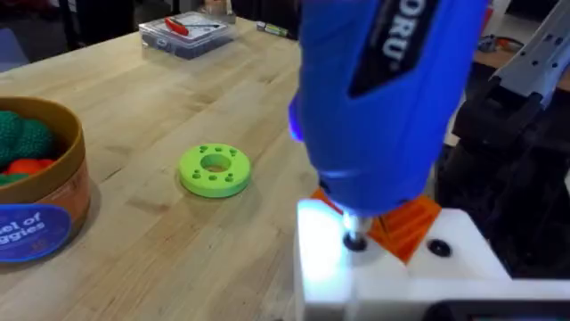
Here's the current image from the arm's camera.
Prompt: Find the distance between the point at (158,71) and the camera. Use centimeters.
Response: Seen from the camera, the point at (158,71) lies at a depth of 61.5 centimeters.

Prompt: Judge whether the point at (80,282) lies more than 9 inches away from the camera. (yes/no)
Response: Yes.

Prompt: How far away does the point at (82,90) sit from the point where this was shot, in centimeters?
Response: The range from the camera to the point at (82,90) is 52.0 centimeters.

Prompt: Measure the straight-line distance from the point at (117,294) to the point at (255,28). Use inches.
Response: A string stretched from the point at (117,294) to the point at (255,28) would measure 32.2 inches.

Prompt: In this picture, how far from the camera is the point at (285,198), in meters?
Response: The point at (285,198) appears at a camera distance of 0.403 meters.

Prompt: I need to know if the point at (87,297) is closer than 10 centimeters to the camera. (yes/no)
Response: No.

